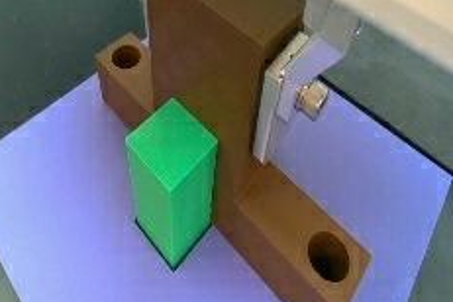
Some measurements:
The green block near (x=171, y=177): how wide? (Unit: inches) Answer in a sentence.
The breadth of the green block near (x=171, y=177) is about 1.5 in.
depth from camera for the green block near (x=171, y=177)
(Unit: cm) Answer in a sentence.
The green block near (x=171, y=177) has a depth from the camera of 12.7 cm.
